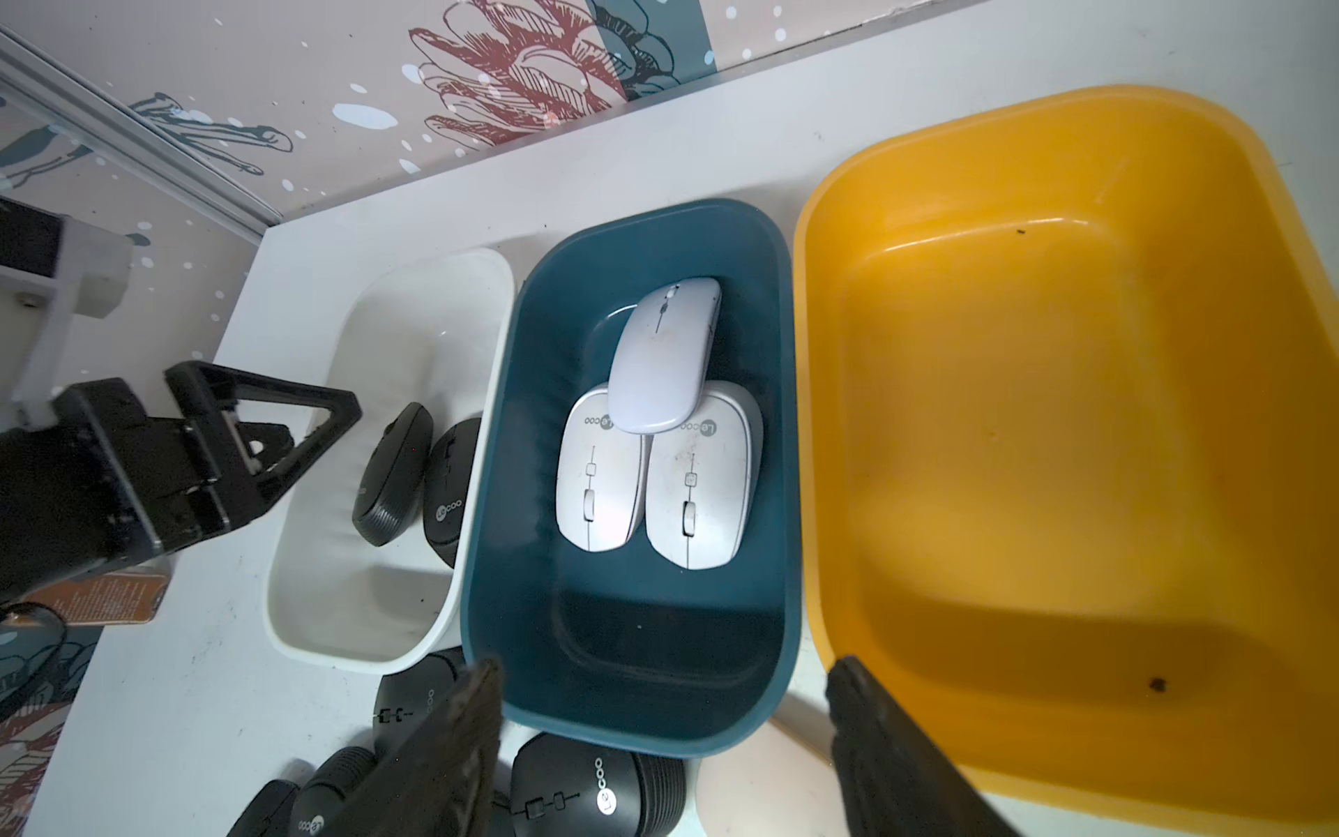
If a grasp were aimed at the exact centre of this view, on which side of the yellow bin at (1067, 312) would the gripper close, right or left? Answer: Left.
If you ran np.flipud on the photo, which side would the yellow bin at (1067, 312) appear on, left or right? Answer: Right.
